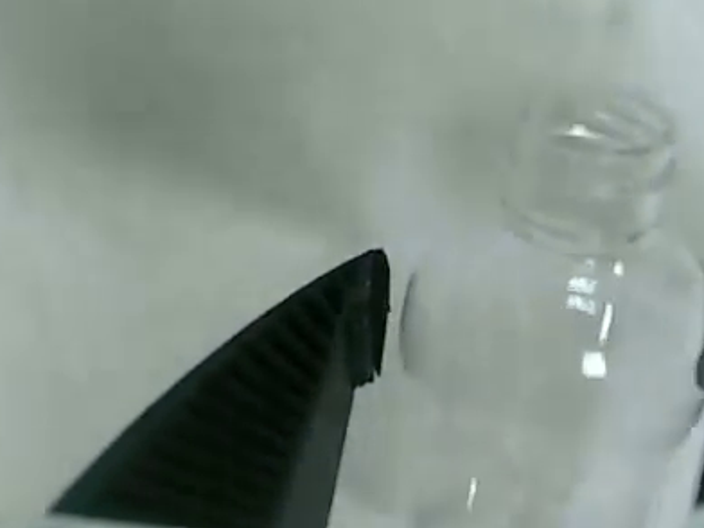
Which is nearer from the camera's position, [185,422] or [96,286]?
[185,422]

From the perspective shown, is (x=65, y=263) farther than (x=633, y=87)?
Yes

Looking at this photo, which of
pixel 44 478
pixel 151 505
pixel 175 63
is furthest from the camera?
pixel 44 478

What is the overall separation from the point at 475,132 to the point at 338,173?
0.024 m

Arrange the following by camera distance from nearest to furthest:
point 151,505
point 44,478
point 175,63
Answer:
point 151,505 → point 175,63 → point 44,478

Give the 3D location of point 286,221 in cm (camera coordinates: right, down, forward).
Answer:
(-1.1, -0.7, 13.9)

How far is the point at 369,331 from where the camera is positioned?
130 millimetres

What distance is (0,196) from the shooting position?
0.485 feet

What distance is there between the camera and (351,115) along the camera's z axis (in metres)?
0.126

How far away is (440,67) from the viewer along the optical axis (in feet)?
0.389

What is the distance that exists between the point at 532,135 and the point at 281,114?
0.130ft

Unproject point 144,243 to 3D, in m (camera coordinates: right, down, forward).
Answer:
(-0.036, -0.004, 0.148)

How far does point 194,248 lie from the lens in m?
0.146

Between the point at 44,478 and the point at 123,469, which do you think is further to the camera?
the point at 44,478

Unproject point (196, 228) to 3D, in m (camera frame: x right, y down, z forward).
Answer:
(-0.027, -0.006, 0.144)

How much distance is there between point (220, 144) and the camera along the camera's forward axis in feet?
0.437

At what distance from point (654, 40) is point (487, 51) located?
2.4 centimetres

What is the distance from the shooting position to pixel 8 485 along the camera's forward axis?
0.194 meters

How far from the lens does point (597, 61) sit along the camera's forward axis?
0.366 feet

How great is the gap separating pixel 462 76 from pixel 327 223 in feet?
0.116

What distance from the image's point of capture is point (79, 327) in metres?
0.162

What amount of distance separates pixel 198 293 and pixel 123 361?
2.5cm

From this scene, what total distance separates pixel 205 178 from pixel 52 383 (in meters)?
0.062
